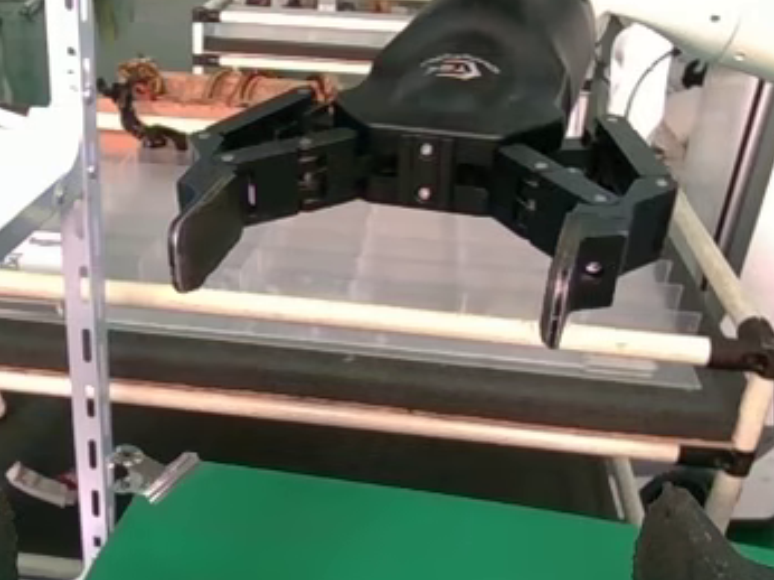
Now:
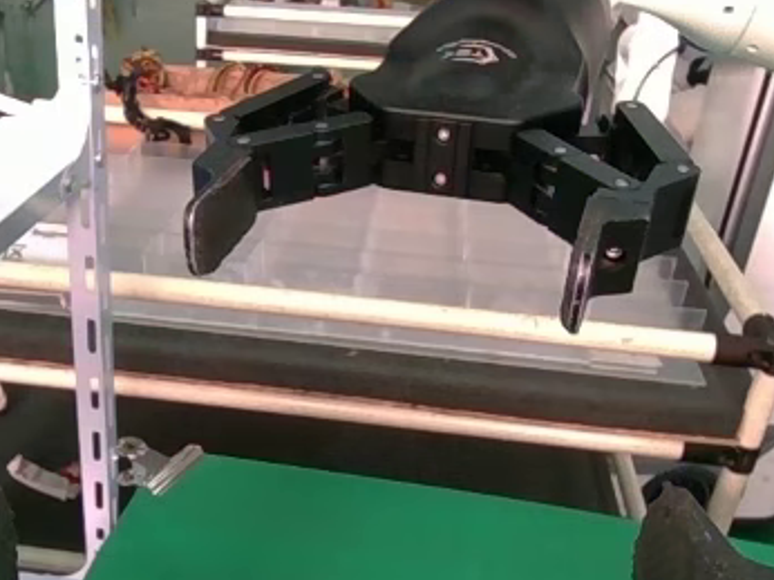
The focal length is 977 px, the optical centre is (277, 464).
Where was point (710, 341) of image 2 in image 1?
[704, 345]
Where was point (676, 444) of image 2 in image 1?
[672, 447]
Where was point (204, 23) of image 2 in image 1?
[201, 29]
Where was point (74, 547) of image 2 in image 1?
[72, 554]
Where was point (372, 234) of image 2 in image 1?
[368, 239]
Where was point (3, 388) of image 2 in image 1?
[1, 396]
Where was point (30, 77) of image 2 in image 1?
[28, 83]
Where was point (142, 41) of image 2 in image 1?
[138, 47]
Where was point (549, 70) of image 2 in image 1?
[531, 85]
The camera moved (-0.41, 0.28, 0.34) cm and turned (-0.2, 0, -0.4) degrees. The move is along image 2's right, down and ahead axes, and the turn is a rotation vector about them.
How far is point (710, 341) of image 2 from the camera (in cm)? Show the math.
Same point in image 1: (704, 345)
Lens distortion: small
With the camera's turn undone = (704, 345) rotated by (0.2, 0, 0.4) degrees = (705, 345)
Parallax in x = 705 − 710 = -5 px, too small to triangulate
Depth ≈ 96.8 cm
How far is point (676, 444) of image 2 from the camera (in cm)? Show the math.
Same point in image 1: (672, 447)
Lens distortion: small
With the camera's turn undone = (672, 447) rotated by (0.2, 0, 0.4) degrees = (672, 446)
Parallax in x = 672 − 676 = -4 px, too small to triangulate
Depth ≈ 101.1 cm
